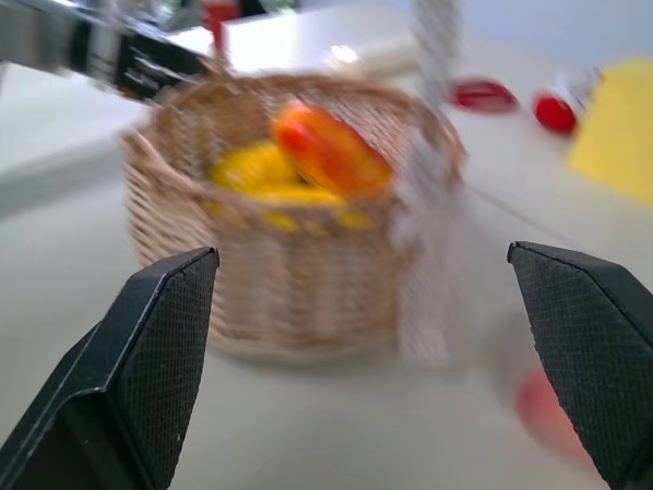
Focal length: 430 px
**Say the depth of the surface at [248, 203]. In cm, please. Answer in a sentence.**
I'd estimate 17.1 centimeters.

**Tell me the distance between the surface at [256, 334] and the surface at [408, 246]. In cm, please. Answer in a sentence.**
I'd say 8.7 centimeters.

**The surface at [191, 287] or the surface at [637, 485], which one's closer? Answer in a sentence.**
The closer one is the surface at [637, 485].

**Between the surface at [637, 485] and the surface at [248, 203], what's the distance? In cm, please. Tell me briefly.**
Approximately 14.2 centimeters.

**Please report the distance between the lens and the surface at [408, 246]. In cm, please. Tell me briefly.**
Roughly 18.6 centimeters.

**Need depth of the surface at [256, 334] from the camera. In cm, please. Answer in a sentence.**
I'd say 21.4 centimeters.

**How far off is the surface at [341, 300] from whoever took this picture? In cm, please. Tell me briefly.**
20.3 centimeters.

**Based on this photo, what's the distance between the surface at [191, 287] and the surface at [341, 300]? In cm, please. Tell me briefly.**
12.4 centimeters or so.

